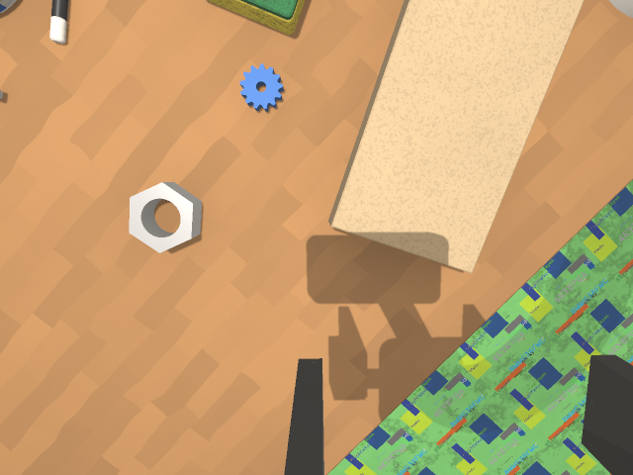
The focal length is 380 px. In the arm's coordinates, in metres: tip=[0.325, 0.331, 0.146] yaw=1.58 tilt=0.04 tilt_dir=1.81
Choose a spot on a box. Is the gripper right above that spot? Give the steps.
Box: pixel (450, 123)
Spot straight below the gripper: (359, 256)
Gap right in the picture ≈ 0.048 m
Gap up in the picture ≈ 0.084 m
Picture right, in the arm's axes = (cos(yaw), sin(yaw)) = (cos(1.58), sin(1.58)) = (-0.009, 1.000)
Picture up, in the arm's axes = (-sin(yaw), cos(yaw)) = (-1.000, -0.009)
Move = gap right × picture right + gap up × picture up = 0.048 × (-0.009, 1.000) + 0.084 × (-1.000, -0.009) = (-0.084, 0.047) m
New position = tip + move = (0.325, 0.331) + (-0.084, 0.047) = (0.241, 0.378) m
Distance to move = √((-0.084)² + 0.047²) = 0.096 m
Lined up (within 0.02 m)? 0.096 ≥ 0.02, so no
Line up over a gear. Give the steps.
Gear: pixel (259, 80)
Spot straight below the gripper: (359, 256)
Gap right in the picture ≈ -0.063 m
Gap up in the picture ≈ 0.114 m
Picture right, in the arm's axes = (cos(yaw), sin(yaw)) = (cos(1.58), sin(1.58)) = (-0.009, 1.000)
Picture up, in the arm's axes = (-sin(yaw), cos(yaw)) = (-1.000, -0.009)
Move = gap right × picture right + gap up × picture up = -0.063 × (-0.009, 1.000) + 0.114 × (-1.000, -0.009) = (-0.113, -0.064) m
New position = tip + move = (0.325, 0.331) + (-0.113, -0.064) = (0.212, 0.267) m
Distance to move = √((-0.113)² + (-0.064)²) = 0.130 m
Already lined up (within 0.02 m)? 0.130 ≥ 0.02, so no
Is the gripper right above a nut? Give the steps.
Nut: pixel (147, 221)
Spot straight below the gripper: (359, 256)
Gap right in the picture ≈ -0.139 m
Gap up in the picture ≈ 0.028 m
Picture right, in the arm's axes = (cos(yaw), sin(yaw)) = (cos(1.58), sin(1.58)) = (-0.009, 1.000)
Picture up, in the arm's axes = (-sin(yaw), cos(yaw)) = (-1.000, -0.009)
Move = gap right × picture right + gap up × picture up = -0.139 × (-0.009, 1.000) + 0.028 × (-1.000, -0.009) = (-0.027, -0.139) m
New position = tip + move = (0.325, 0.331) + (-0.027, -0.139) = (0.298, 0.192) m
Distance to move = √((-0.027)² + (-0.139)²) = 0.142 m
Lined up (within 0.02 m)? 0.142 ≥ 0.02, so no
